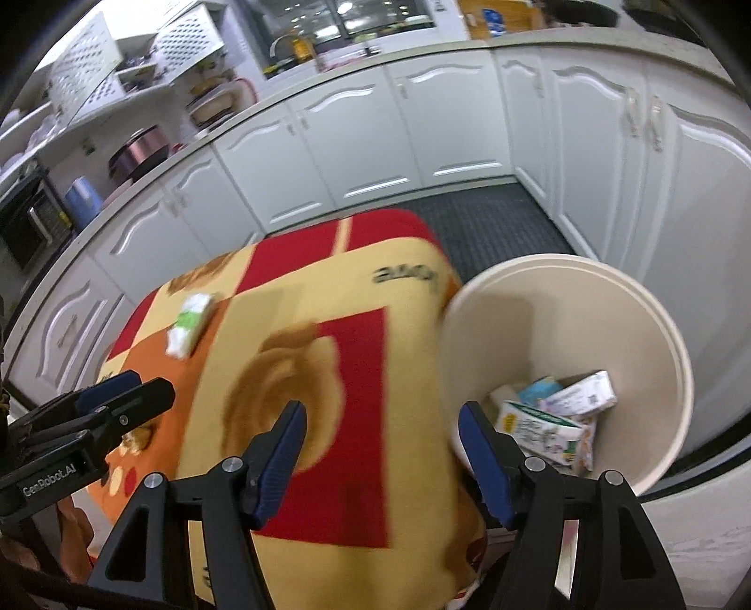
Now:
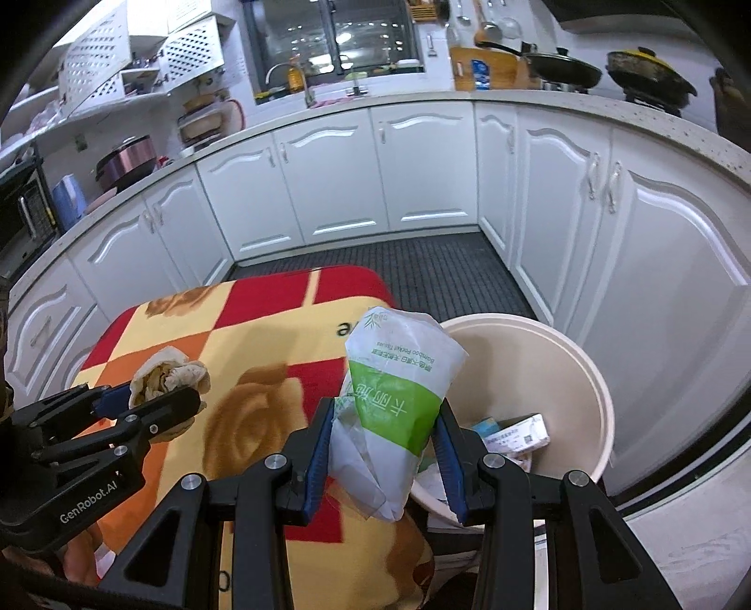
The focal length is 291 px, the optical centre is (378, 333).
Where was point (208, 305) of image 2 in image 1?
[229, 272]
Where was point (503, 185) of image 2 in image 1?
[536, 130]
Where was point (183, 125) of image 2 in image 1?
[193, 111]
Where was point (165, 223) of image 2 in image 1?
[188, 205]
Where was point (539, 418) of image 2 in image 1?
[603, 375]
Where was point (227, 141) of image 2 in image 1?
[241, 116]
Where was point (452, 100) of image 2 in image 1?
[469, 49]
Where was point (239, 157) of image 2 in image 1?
[256, 131]
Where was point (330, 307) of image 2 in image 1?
[363, 253]
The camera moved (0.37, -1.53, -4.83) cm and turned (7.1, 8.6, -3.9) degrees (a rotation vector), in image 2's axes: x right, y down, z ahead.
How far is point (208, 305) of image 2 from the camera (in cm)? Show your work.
In image 1: (229, 272)
Lens distortion: too large to triangulate
Depth ≈ 36.6 cm
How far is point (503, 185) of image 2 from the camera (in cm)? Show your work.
In image 1: (536, 130)
Lens distortion: too large to triangulate
Depth ≈ 92.7 cm
